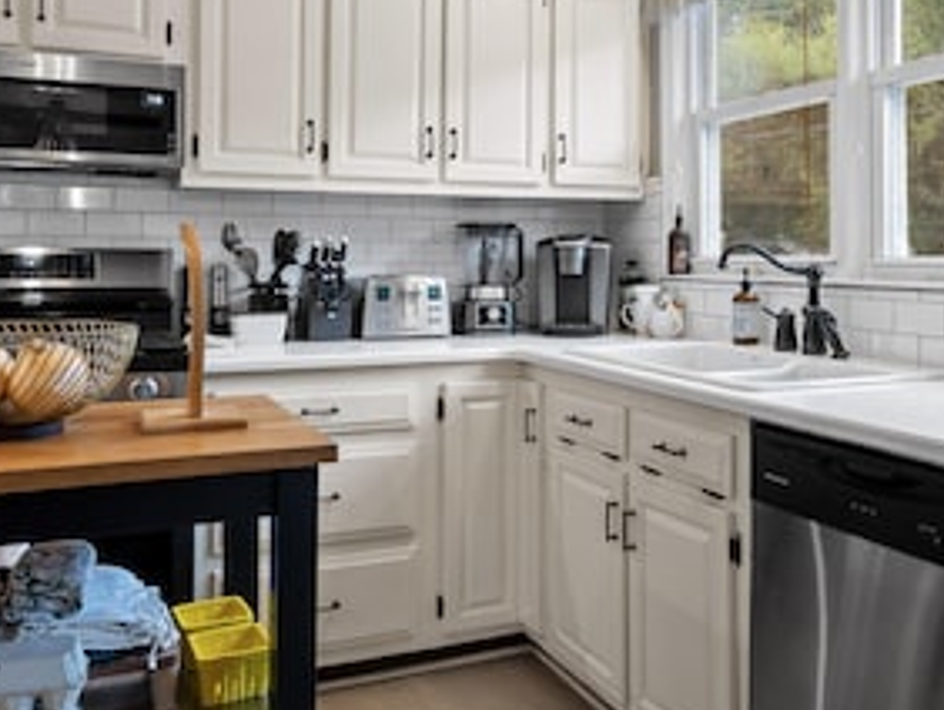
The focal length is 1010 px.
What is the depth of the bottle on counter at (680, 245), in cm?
347.6
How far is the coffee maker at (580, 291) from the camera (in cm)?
362.9
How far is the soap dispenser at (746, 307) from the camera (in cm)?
295.3
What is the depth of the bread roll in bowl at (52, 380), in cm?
126.7
